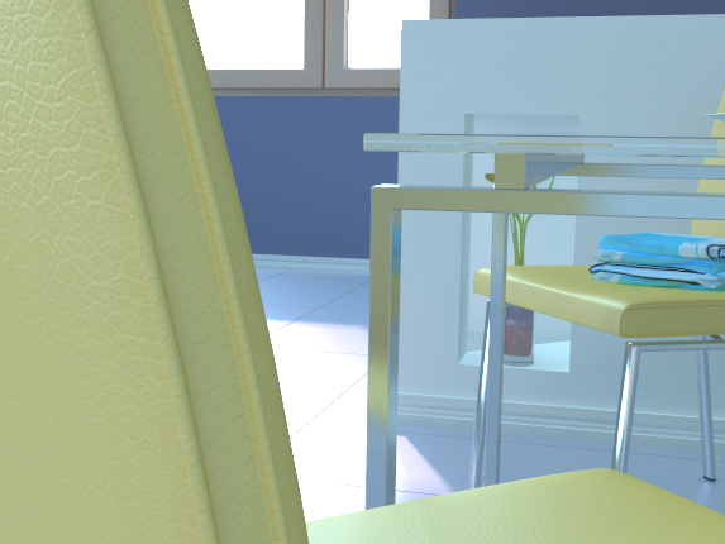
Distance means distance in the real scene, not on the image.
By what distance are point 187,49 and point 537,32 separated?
2.00m

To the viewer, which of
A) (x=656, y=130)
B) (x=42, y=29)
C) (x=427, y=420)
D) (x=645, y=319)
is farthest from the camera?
(x=427, y=420)

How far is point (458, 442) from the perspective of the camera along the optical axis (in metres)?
2.15

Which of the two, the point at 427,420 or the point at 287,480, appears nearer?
the point at 287,480

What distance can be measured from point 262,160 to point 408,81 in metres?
2.46

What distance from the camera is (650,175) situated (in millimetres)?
1337

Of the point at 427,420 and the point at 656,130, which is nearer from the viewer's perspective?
the point at 656,130

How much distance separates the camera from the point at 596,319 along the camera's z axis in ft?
4.75

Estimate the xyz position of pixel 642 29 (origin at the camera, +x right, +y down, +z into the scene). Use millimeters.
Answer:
(509, -442, 2077)

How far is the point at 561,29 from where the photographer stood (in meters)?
2.11

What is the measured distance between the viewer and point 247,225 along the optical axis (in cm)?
465

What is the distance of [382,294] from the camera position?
0.78m

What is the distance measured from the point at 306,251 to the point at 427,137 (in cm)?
388

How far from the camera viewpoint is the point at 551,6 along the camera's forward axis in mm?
4247

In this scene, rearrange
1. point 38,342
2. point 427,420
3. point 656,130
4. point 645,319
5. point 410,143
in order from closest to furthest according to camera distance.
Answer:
point 38,342 → point 410,143 → point 645,319 → point 656,130 → point 427,420

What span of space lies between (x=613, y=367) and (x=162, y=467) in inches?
79.7

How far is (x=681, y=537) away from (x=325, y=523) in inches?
7.5

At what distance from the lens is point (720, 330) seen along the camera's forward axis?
146cm

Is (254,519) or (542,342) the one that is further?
(542,342)

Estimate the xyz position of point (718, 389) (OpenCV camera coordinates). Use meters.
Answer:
(0.66, 0.22, 2.12)

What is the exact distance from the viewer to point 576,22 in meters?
2.10

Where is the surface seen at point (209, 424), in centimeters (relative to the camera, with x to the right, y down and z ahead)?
(-3, 3, 21)

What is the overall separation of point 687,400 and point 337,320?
4.89 feet
